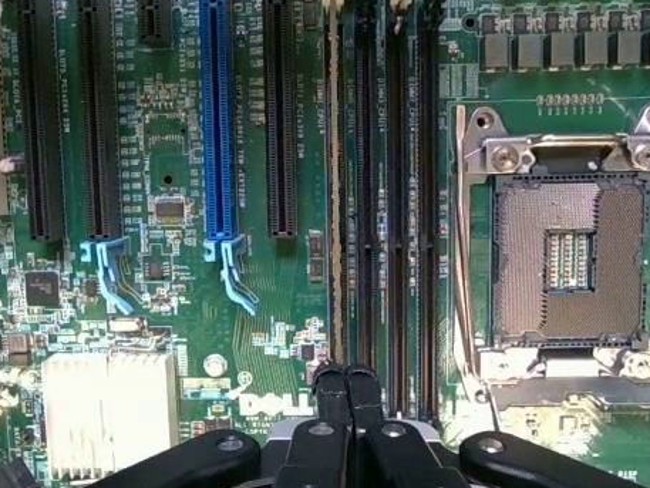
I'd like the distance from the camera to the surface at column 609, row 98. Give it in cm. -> 18.7
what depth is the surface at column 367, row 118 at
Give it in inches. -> 7.3
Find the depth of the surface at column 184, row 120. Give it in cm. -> 18.8
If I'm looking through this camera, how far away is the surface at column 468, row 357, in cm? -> 19.5
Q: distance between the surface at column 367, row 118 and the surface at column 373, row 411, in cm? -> 9.7
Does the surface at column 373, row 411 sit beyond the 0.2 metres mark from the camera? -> No.
